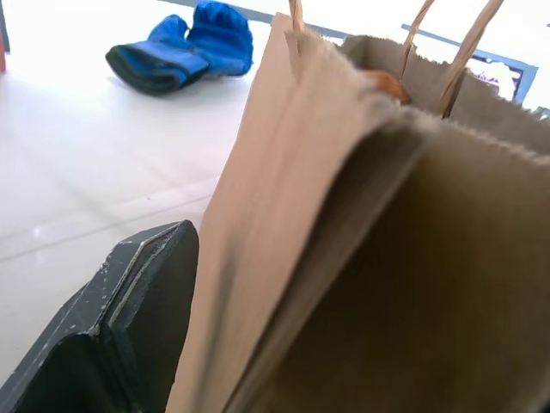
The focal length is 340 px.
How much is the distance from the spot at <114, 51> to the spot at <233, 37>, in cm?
~22 cm

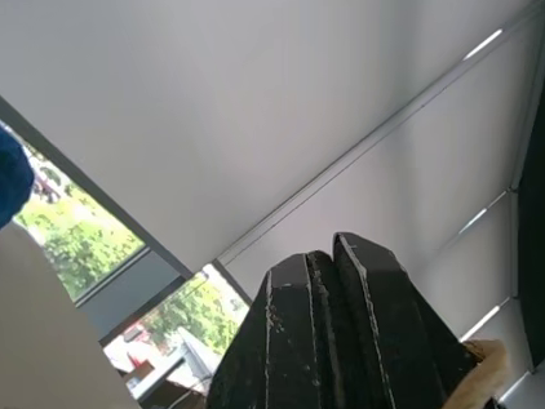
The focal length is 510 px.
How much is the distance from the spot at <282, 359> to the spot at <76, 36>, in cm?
~84 cm

